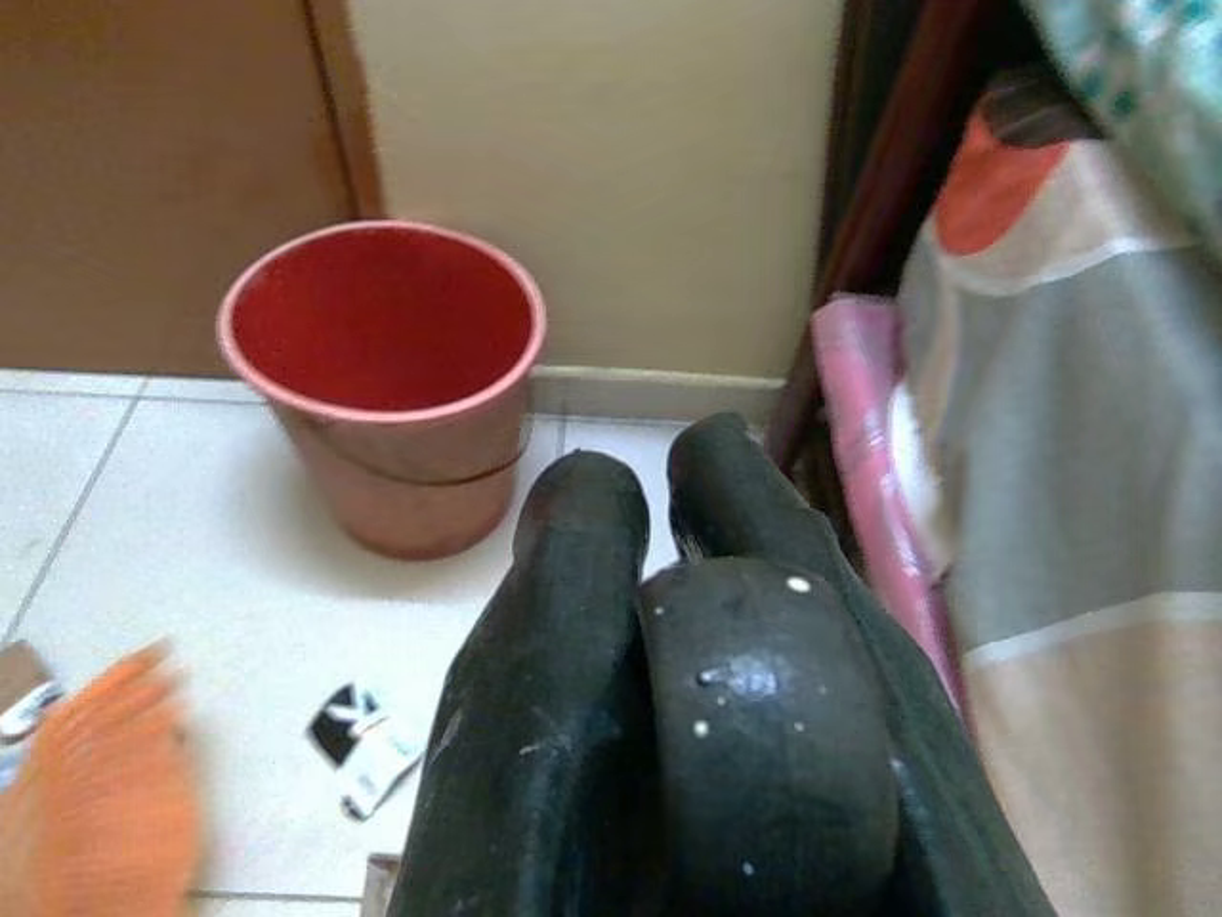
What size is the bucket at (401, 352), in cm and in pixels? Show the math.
Real size ~ 34.1 cm
Opposite edges: (319, 232), (507, 505)
Size in pixels = sqrt((507 - 319)**2 + (505 - 232)**2) = 331 px
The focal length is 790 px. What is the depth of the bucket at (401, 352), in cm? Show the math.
Depth = focal length * real size / size in pixels = 790 * 34.1 / 331 = 81.4 cm
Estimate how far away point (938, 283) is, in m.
0.558
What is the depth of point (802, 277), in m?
0.840
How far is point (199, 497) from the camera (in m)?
0.907
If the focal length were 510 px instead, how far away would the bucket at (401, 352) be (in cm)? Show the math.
Depth = focal length * real size / size in pixels = 510 * 34.1 / 331 = 52.5 cm
